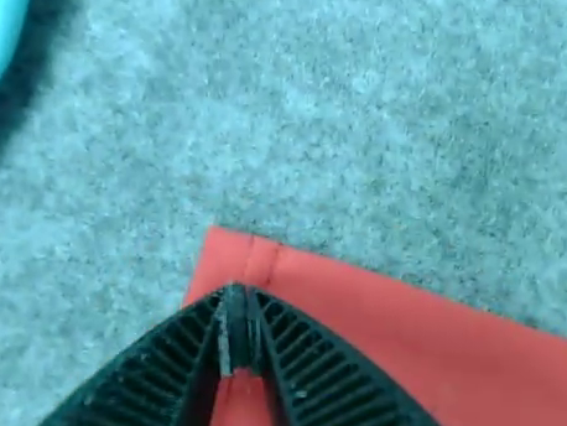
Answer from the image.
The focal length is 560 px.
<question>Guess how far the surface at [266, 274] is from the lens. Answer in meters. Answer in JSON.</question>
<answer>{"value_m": 0.141}</answer>
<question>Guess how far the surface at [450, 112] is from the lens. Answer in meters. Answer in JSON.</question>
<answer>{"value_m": 0.157}</answer>
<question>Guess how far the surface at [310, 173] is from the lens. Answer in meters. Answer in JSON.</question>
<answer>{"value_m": 0.148}</answer>
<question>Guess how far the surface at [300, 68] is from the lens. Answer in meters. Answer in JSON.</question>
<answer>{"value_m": 0.148}</answer>
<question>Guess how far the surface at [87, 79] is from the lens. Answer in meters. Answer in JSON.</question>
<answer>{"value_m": 0.135}</answer>
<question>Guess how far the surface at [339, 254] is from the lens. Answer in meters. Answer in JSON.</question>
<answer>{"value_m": 0.150}</answer>
